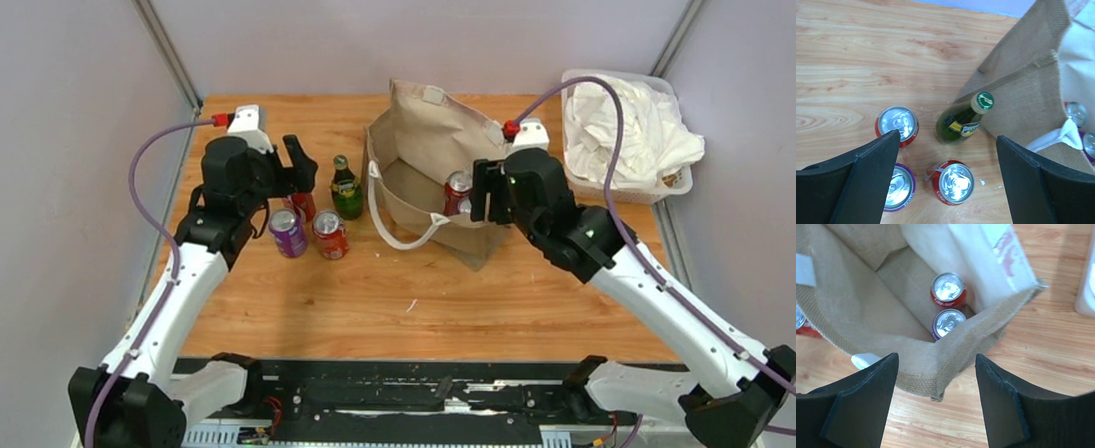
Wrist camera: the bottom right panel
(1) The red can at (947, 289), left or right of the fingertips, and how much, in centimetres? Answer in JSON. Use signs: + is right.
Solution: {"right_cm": 1.2}
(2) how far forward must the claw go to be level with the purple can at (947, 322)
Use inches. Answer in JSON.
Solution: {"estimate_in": 5.0}
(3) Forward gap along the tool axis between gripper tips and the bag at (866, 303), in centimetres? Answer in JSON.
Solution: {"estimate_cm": 19.3}
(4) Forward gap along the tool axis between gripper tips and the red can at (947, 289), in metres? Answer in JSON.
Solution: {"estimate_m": 0.177}
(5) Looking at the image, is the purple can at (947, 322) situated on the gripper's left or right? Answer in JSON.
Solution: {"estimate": "right"}
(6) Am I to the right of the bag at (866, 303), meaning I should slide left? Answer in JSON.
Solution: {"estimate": true}
